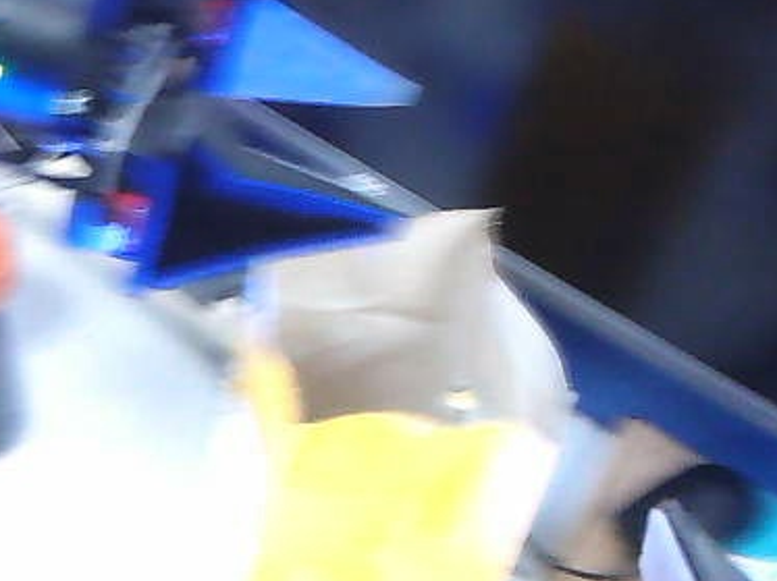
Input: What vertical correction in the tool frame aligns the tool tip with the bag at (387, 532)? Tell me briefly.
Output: It's 21.0 cm down in the gripper's frame.
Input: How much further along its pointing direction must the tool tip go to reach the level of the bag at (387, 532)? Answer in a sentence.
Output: The remaining forward travel before the fingers are even with the bag at (387, 532) is 15.5 cm.
